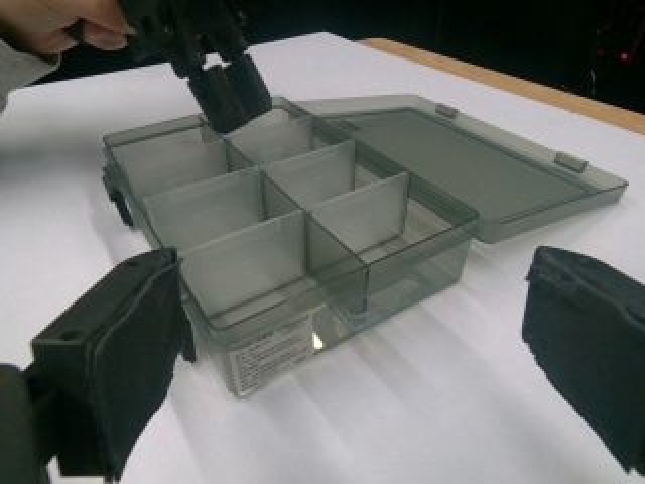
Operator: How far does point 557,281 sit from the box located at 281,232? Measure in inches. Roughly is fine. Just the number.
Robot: 5
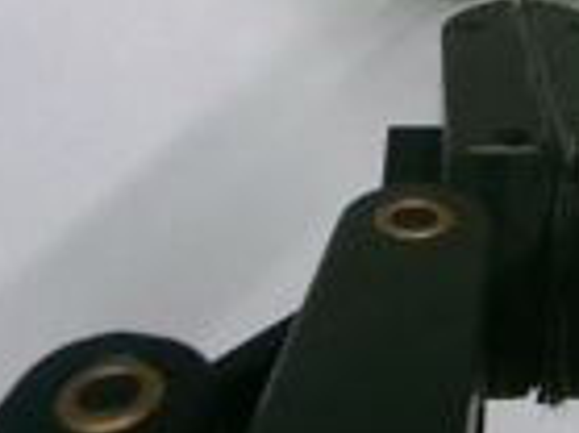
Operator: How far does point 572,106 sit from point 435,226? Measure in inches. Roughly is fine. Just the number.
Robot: 1
